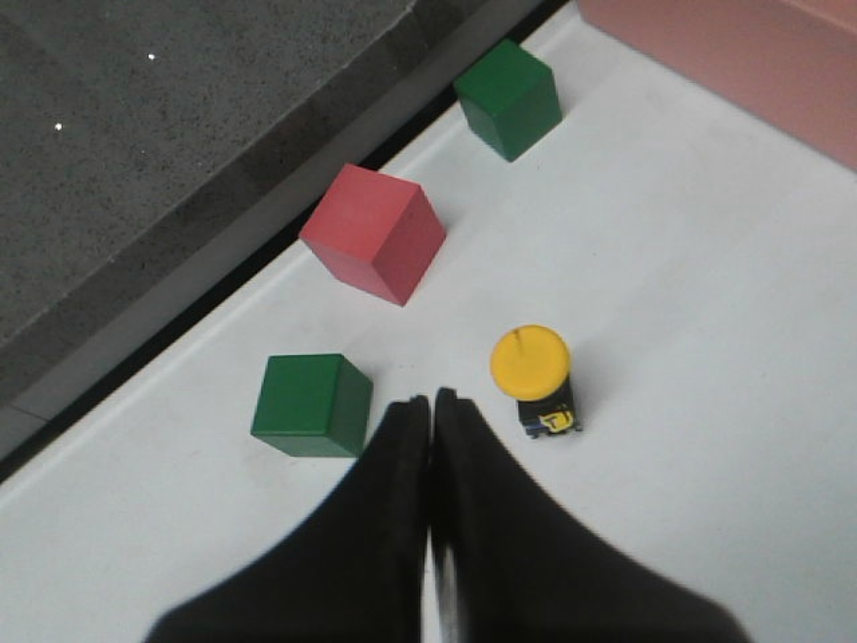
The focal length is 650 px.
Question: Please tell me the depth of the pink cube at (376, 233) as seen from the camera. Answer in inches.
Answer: Approximately 15.5in

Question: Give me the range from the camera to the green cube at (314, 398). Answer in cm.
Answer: Approximately 36.5cm

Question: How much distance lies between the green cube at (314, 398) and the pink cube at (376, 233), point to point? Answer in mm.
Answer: Approximately 103mm

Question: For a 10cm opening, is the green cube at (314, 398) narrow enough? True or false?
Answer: True

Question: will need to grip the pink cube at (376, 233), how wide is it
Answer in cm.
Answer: Approximately 8.0cm

